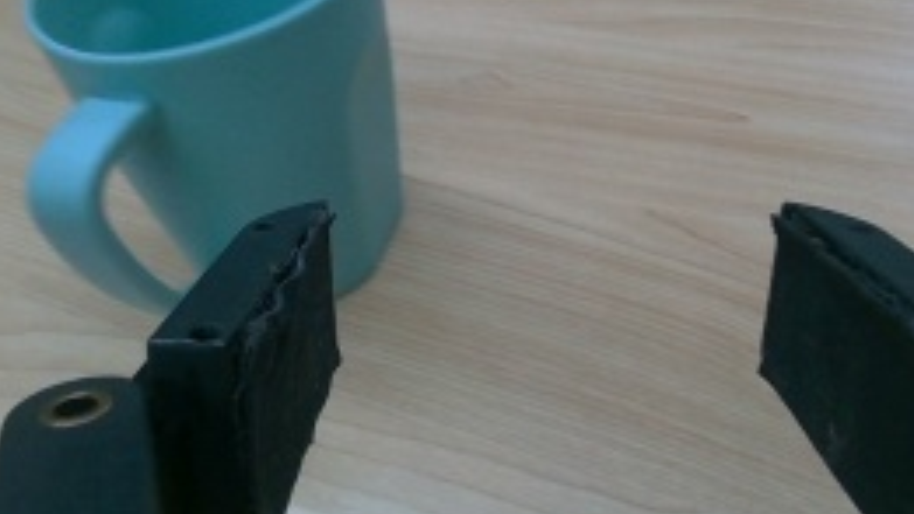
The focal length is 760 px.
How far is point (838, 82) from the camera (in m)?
0.29
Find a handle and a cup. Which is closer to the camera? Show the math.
Handle: at (103, 127), depth ~ 16.3 cm
Cup: at (204, 8), depth ~ 23.2 cm
Depths: 16.3 < 23.2
Closer: handle
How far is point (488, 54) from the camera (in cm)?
32.6
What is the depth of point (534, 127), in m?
0.29
